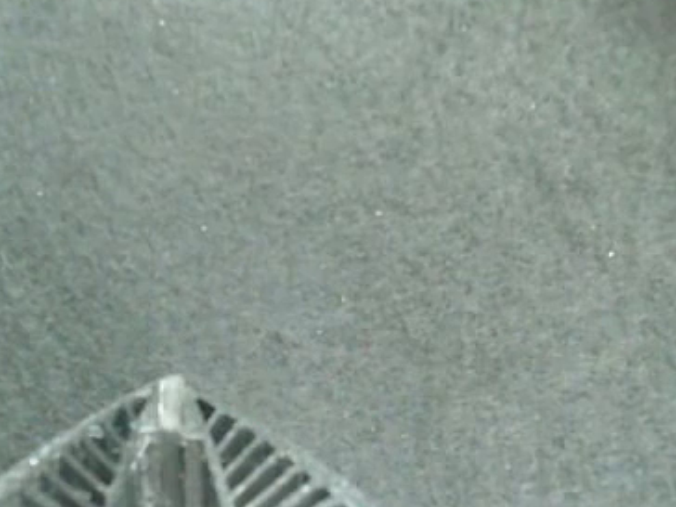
<question>How far off is the point at (x=145, y=331) from the point at (x=561, y=398), in centimetres? Format: JSON</question>
<answer>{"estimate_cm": 7.9}</answer>
<question>Depth of the point at (x=145, y=331) from the viewer, in centimetres? Format: JSON</question>
<answer>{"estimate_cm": 15.3}</answer>
<question>Could you estimate how far the point at (x=114, y=322) is from the camera, in centimetres? Format: JSON</question>
<answer>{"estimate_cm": 15.3}</answer>
<question>Estimate how far from the lens the point at (x=370, y=396) is. Report lengths in centimetres. Format: JSON</question>
<answer>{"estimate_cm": 15.8}</answer>
<question>For this image, determine the depth of the point at (x=67, y=350). Report lengths in centimetres. Format: JSON</question>
<answer>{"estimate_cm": 15.1}</answer>
